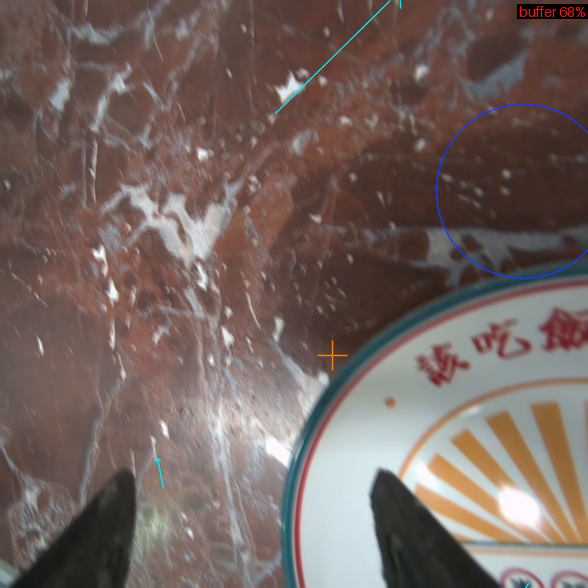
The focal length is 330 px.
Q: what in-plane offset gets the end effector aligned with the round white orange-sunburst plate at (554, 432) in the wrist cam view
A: Right: 0.10 m, up: 0.00 m.
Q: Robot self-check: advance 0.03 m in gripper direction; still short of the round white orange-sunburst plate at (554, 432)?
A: No.
